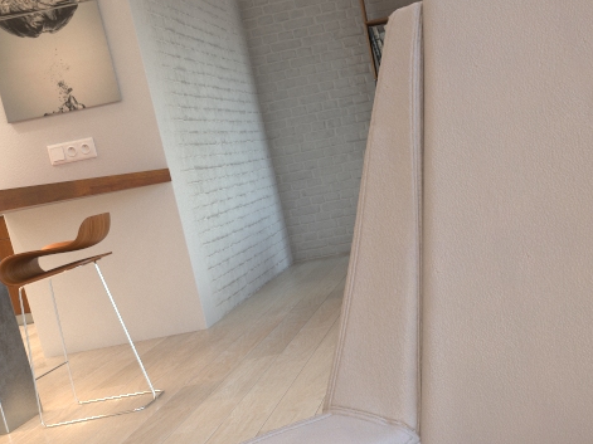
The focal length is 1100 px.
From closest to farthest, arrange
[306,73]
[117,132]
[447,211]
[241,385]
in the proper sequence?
[447,211] < [241,385] < [117,132] < [306,73]

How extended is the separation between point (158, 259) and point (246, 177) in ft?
6.86

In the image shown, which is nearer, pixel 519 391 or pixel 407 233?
pixel 519 391

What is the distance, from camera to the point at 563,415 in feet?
4.24

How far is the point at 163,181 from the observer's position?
626 cm

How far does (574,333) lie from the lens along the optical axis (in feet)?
4.26

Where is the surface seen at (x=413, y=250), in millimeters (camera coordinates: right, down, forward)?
(148, 35, 1405)

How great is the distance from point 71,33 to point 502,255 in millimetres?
5370

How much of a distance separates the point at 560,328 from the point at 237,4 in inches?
334

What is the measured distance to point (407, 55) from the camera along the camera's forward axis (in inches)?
58.6

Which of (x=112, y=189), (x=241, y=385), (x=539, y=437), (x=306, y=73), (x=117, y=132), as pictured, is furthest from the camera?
(x=306, y=73)

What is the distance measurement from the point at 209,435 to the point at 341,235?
6069mm

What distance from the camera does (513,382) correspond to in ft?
4.33

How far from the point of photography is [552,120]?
137 centimetres

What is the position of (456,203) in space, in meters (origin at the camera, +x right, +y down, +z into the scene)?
(0.20, -0.02, 1.39)

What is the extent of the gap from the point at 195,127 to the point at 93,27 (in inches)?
41.9

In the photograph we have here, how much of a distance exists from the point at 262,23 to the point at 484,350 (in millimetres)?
8493

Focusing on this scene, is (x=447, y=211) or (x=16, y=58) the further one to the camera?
(x=16, y=58)

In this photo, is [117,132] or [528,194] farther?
[117,132]

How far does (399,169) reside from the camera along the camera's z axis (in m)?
1.45

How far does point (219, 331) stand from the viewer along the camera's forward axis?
6256 mm

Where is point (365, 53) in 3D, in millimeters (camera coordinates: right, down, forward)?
(588, -1354, 9534)

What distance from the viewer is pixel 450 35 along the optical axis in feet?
4.80
